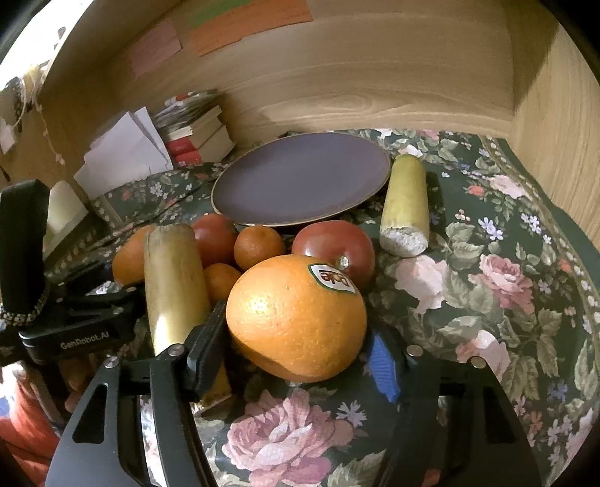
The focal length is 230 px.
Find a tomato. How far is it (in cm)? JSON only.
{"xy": [342, 244], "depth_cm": 12.0}
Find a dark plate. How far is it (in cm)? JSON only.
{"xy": [305, 178], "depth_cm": 24.5}
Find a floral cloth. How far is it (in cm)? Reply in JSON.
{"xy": [311, 428], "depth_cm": 8.5}
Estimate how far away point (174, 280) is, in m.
0.107
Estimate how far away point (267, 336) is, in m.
0.079
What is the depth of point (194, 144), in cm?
31.8
